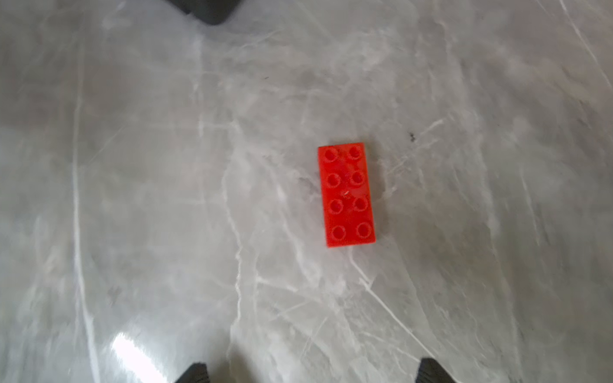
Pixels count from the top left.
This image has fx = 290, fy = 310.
Operator: How far is it from the surface at (397, 160) over to the surface at (511, 381)? A rough figure will do.
Robot: About 158 millimetres
Operator: How far is the surface at (135, 179) from where the picture was taken? A rough figure will do.
Robot: About 214 millimetres
Operator: Distance of the surface at (511, 381) from the lens? A rough figure will do.
Robot: About 188 millimetres
Operator: Need depth of the surface at (298, 237) from the camera. A rough figure will do.
Robot: About 206 millimetres
Operator: what is distance of the surface at (223, 229) to the camera
A rough figure will do.
Robot: About 207 millimetres
